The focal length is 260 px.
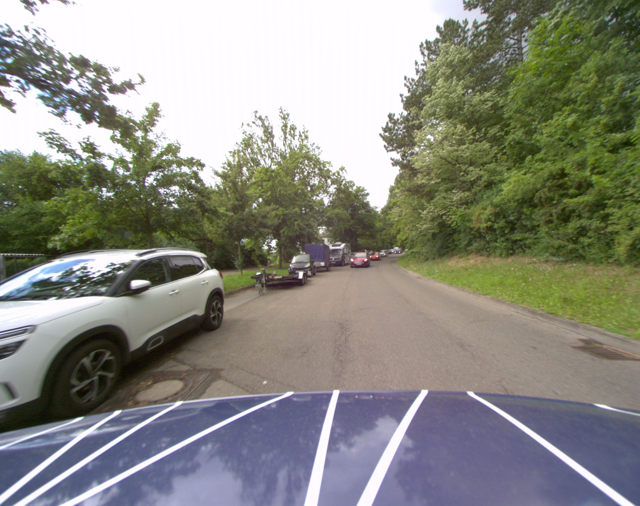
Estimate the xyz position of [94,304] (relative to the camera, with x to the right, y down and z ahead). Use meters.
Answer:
(-2.50, 0.58, 3.07)

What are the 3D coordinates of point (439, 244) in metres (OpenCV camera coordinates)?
(9.10, -0.62, 19.17)

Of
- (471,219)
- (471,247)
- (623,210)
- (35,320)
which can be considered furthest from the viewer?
(471,247)

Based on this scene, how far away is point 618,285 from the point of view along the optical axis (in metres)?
5.04

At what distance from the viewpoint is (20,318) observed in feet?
9.22

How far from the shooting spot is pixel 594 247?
678cm

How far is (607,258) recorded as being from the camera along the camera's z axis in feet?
20.8

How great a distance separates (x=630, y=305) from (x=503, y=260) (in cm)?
698

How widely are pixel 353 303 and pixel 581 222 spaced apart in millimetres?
6884

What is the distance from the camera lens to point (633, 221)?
564 centimetres

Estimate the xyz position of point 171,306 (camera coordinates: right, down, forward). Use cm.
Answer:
(-227, 83, 416)

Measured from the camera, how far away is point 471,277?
32.0 feet

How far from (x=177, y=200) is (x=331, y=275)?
11659mm

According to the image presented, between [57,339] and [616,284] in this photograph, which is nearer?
[57,339]

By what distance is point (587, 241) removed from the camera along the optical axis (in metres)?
6.93

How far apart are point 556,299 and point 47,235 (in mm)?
24391

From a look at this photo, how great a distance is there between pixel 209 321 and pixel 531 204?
38.1 feet

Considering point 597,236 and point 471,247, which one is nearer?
point 597,236

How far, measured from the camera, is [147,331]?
3627 mm

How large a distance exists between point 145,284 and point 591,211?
10.5m

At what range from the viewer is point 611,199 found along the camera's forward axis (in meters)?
6.04

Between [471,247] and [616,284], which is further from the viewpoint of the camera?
[471,247]

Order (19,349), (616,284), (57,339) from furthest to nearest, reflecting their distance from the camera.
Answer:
1. (616,284)
2. (57,339)
3. (19,349)
